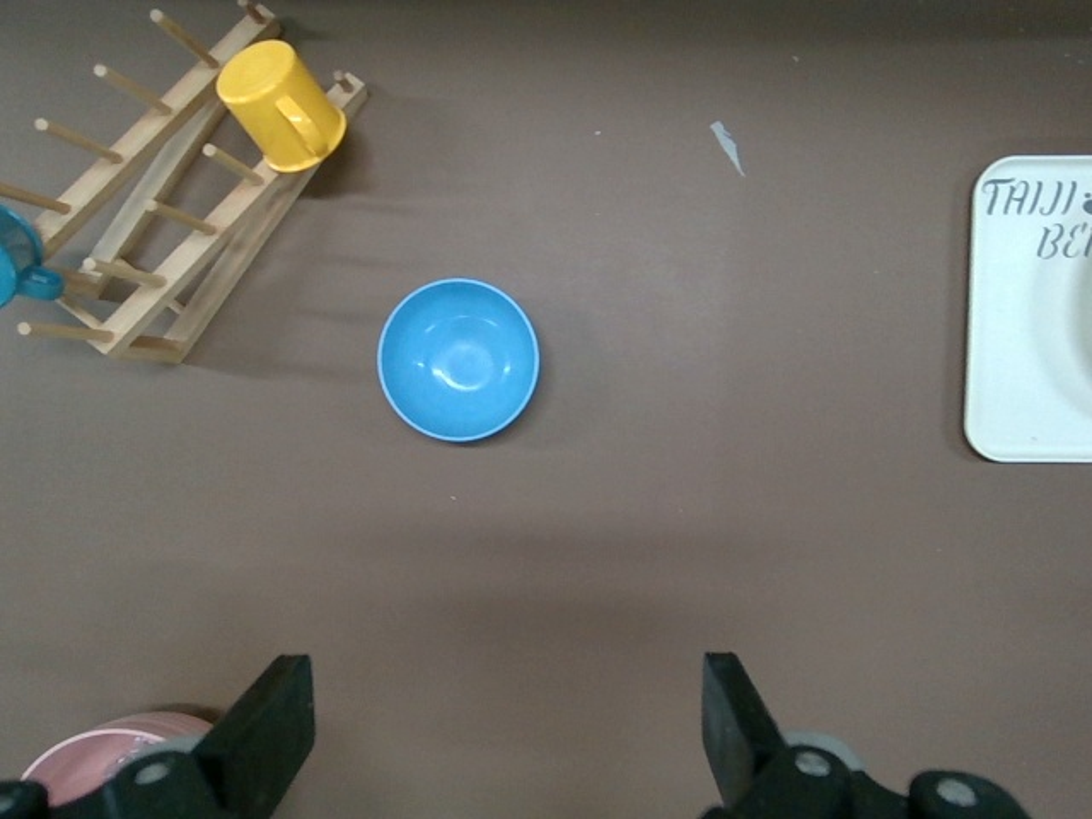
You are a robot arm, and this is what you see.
Query: The yellow cup — how wide is it in reality (centimeters)? No need to be exact. Write numbers in words.
Result: seven centimetres
Query: The yellow cup or the blue bowl, which one's closer?
Result: the yellow cup
Query: Estimate, in the real 3D scene, the distance from the blue bowl at (458, 359) to the wooden rack at (157, 297). In centimeters, please. No need to be exact. Write numbers in words.
Result: twenty-five centimetres
Query: Teleop here, how wide is the blue bowl so I can set the jaws (centimeters)? No need to be exact. Write numbers in words.
Result: fourteen centimetres
